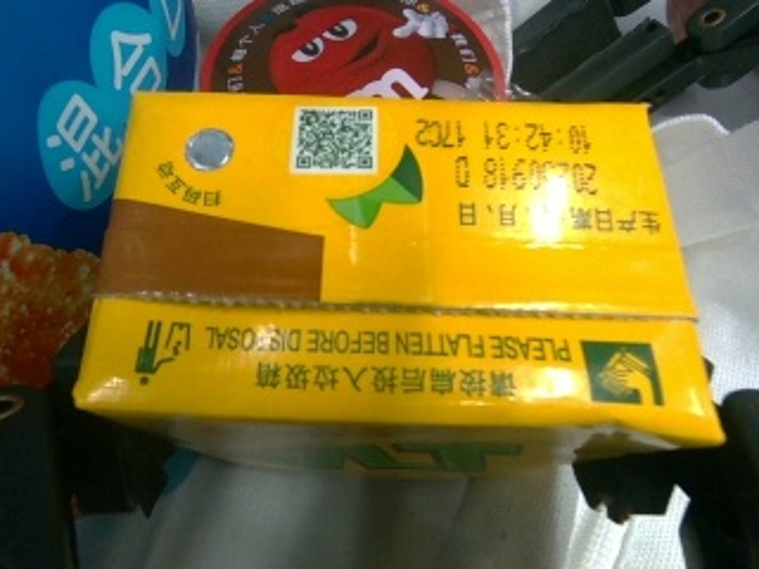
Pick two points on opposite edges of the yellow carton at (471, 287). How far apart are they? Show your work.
True span ≈ 6.9 cm
Opposite edges: (101, 277), (689, 293)
Apparent span = √((689 − 101)² + (293 − 277)²) = 588 px
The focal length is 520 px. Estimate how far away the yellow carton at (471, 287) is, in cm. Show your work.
Depth = focal length × true span ÷ apparent span = 520 × 6.9 ÷ 588 = 6.1 cm
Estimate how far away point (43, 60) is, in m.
0.063
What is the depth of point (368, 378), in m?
0.057
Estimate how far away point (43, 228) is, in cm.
6.8
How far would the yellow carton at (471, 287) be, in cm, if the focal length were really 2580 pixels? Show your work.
Depth = focal length × true span ÷ apparent span = 2580 × 6.9 ÷ 588 = 30.3 cm
